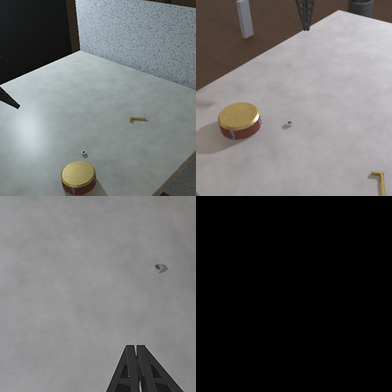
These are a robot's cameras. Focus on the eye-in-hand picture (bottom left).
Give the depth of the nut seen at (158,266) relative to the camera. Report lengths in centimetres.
32.4 cm, roughly.
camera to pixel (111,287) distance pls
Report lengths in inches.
About 11.9 in.
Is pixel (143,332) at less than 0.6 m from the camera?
yep
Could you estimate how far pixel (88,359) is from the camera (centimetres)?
About 25.3 cm from the camera.
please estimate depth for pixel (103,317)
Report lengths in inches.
It's roughly 11.0 in from the lens.
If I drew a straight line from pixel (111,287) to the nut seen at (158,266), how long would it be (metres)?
I get 0.083 m.
